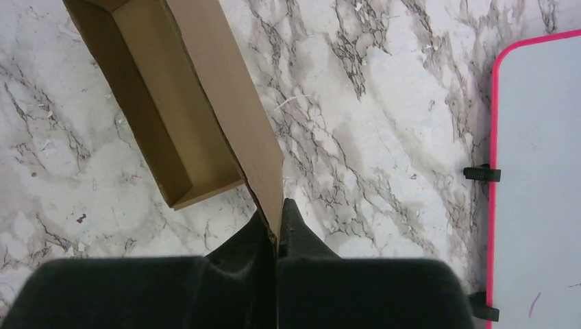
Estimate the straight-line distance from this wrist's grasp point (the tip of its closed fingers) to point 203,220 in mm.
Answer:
161

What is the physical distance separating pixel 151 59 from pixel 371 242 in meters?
0.279

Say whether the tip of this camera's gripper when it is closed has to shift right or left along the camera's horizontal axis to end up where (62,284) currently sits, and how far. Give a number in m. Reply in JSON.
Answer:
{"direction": "left", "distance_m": 0.020}

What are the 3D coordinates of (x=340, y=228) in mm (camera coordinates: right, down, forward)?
(50, 65, 312)

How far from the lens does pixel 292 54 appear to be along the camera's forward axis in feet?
0.940

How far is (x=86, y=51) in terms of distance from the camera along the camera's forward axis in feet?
0.832

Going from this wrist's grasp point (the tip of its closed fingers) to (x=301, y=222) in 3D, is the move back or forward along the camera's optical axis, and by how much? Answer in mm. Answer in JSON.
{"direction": "back", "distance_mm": 42}

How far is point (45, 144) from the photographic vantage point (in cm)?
25.4

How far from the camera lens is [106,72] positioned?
0.759ft

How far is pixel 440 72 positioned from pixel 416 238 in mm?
183

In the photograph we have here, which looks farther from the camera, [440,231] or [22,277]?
[440,231]

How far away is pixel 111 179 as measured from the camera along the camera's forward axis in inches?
10.48

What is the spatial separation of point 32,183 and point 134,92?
12.0cm

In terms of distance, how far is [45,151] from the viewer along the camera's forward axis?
0.254m

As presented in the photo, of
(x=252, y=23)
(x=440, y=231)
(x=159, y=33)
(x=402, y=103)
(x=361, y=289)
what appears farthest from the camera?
(x=440, y=231)

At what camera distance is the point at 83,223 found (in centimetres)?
26.5

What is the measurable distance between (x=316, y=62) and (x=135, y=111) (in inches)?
6.71

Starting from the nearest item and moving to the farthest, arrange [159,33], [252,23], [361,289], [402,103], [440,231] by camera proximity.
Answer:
[361,289] < [159,33] < [252,23] < [402,103] < [440,231]

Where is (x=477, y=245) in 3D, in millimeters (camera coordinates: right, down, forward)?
(218, 93, 346)

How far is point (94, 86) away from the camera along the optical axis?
0.257 m

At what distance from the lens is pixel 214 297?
39 millimetres

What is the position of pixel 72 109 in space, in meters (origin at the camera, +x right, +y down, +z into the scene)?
(-0.191, -0.049, 0.255)

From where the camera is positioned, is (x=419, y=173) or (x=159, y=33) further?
(x=419, y=173)

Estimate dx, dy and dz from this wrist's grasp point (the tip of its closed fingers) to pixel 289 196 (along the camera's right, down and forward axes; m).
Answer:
(0.002, 0.011, 0.149)

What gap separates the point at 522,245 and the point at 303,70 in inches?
11.17

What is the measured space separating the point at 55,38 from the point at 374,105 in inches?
11.57

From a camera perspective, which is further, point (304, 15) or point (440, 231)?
point (440, 231)
